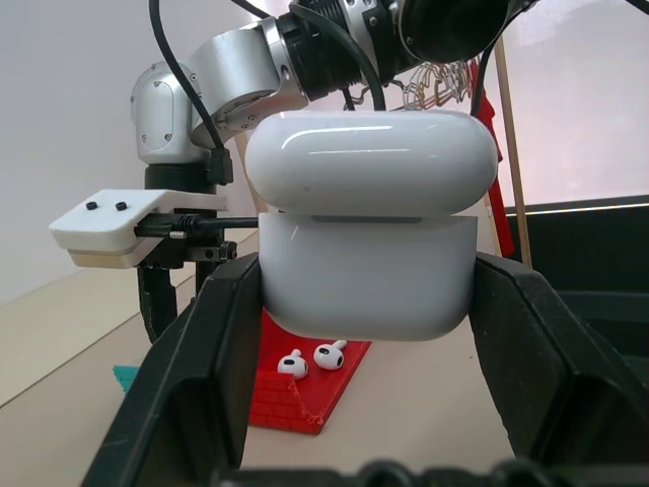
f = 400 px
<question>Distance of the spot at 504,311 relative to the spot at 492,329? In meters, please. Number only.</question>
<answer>0.007</answer>
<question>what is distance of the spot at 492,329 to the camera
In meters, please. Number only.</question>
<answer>0.080</answer>
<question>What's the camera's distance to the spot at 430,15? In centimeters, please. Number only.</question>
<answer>20.6</answer>
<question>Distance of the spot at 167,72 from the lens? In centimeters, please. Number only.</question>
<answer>24.4</answer>
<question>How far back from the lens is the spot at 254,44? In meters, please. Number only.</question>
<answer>0.233</answer>
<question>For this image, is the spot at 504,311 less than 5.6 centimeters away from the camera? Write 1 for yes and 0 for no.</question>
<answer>0</answer>
